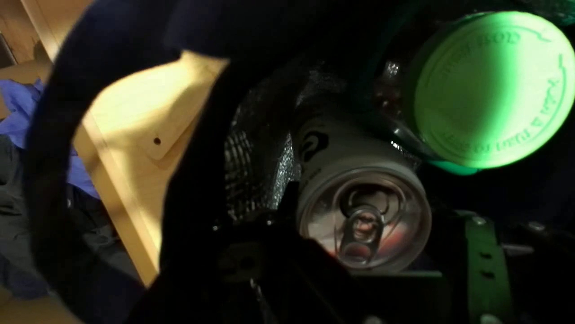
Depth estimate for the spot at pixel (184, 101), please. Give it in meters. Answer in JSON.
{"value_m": 0.330}

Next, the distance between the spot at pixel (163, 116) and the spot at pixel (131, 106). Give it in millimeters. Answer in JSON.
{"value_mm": 36}

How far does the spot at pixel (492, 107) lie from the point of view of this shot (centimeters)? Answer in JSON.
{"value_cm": 12.4}

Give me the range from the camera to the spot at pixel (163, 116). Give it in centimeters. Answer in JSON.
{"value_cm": 34.0}

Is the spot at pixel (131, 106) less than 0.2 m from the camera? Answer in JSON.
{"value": false}

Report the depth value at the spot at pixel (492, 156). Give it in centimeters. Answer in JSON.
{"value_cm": 13.1}

